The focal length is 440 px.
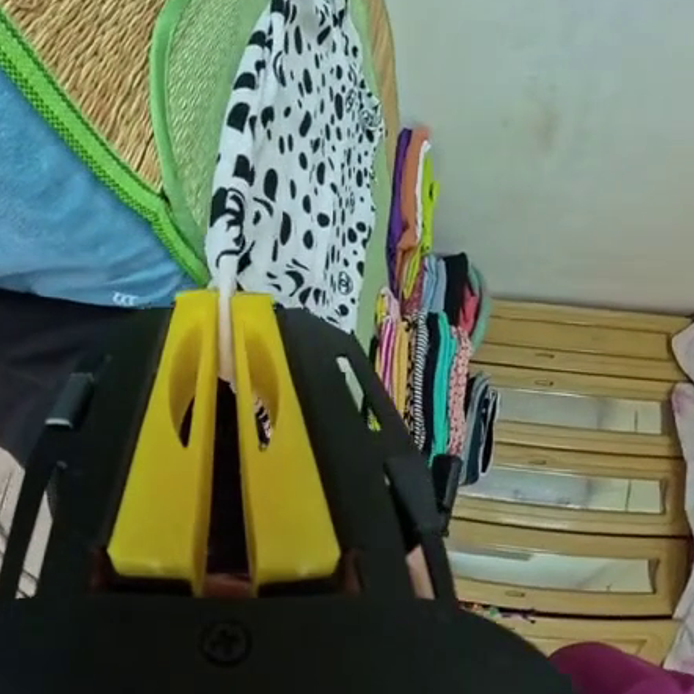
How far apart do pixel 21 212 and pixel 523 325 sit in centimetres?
246.4

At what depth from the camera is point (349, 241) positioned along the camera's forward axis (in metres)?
0.755

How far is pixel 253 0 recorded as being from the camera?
1.007 feet

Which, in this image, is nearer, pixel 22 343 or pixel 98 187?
pixel 98 187

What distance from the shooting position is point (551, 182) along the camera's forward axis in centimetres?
154.8

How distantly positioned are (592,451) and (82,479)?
2.495m

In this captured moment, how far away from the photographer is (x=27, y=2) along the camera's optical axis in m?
0.105

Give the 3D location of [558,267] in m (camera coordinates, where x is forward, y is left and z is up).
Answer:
(2.093, -1.061, 0.362)

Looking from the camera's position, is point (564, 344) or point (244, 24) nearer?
point (244, 24)

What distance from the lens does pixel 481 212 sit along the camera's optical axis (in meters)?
1.803

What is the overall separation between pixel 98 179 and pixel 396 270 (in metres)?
1.241

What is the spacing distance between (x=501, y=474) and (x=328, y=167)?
1.976 meters

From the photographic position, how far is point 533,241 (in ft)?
6.320

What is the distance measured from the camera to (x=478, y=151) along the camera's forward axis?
4.811 ft

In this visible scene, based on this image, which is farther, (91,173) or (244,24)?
(244,24)

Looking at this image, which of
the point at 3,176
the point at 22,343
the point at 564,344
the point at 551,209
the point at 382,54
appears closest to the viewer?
the point at 3,176

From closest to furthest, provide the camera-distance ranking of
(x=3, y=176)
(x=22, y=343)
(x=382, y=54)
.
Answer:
1. (x=3, y=176)
2. (x=22, y=343)
3. (x=382, y=54)

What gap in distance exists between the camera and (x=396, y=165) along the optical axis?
1.329 meters

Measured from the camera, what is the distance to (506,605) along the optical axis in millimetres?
1887

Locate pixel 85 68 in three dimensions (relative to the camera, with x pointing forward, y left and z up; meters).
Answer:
(0.147, 0.110, 0.125)

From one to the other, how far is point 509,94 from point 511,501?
1.768 meters

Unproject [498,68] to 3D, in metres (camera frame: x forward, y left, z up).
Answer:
(1.117, -0.487, 0.776)

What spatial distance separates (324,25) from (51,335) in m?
0.487
